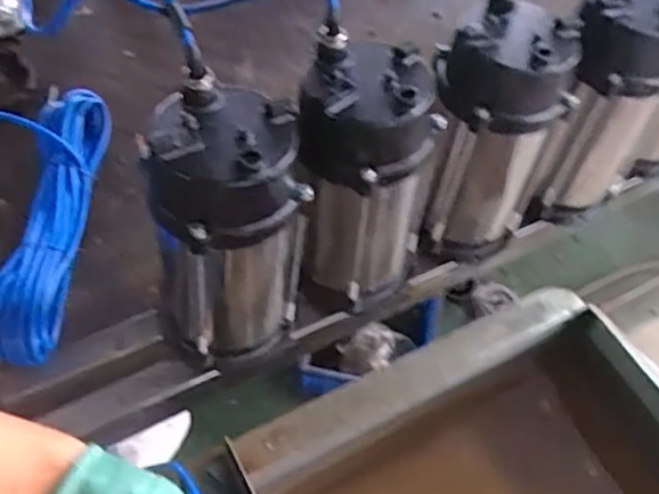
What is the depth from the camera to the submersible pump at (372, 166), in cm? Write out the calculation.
Edge pixels: (388, 45), (322, 308)
Actual span parallel to the image plane ≈ 26.0 cm
Apparent span = √((388 - 322)² + (308 - 45)²) = 271 px
Focal length ≈ 660 px
Depth = focal length × actual span / apparent span = 660 × 26.0 / 271 = 63.3 cm
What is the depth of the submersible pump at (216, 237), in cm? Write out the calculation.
Edge pixels: (207, 75), (245, 357)
Actual span parallel to the image plane ≈ 25.6 cm
Apparent span = √((245 - 207)² + (357 - 75)²) = 285 px
Depth = focal length × actual span / apparent span = 660 × 25.6 / 285 = 59.3 cm
